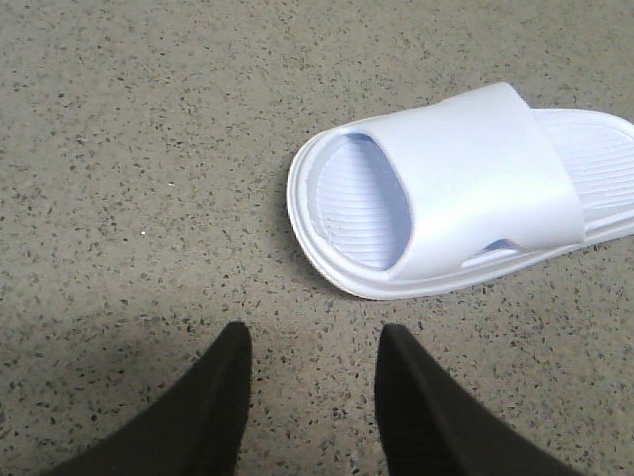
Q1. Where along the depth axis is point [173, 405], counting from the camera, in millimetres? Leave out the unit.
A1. 77

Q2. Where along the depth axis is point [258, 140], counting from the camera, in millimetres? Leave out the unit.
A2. 260

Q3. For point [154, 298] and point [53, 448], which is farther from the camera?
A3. point [154, 298]

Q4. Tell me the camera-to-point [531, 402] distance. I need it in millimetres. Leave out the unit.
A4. 237

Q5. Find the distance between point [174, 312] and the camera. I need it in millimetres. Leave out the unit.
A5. 211

